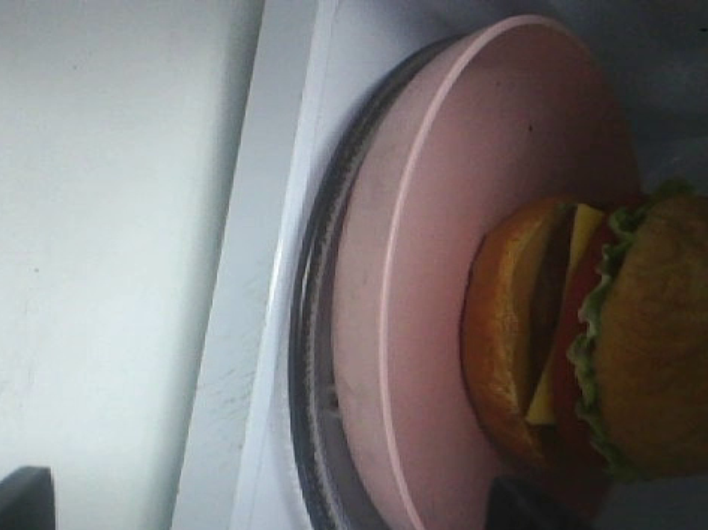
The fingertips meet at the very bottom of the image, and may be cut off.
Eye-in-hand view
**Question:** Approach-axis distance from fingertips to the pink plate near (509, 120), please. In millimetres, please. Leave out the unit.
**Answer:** 203

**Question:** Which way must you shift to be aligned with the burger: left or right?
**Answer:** right

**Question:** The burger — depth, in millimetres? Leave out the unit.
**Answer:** 242

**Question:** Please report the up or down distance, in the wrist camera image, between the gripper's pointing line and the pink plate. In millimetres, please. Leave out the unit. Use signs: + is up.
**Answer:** 45

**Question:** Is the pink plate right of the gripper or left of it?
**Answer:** right

